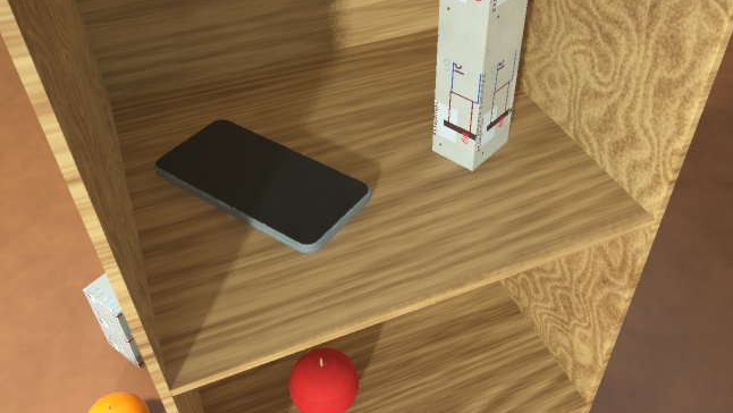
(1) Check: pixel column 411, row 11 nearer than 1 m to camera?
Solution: yes
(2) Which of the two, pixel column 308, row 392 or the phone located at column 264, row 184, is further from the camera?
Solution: pixel column 308, row 392
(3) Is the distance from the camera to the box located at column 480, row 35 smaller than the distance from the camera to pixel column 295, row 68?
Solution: yes
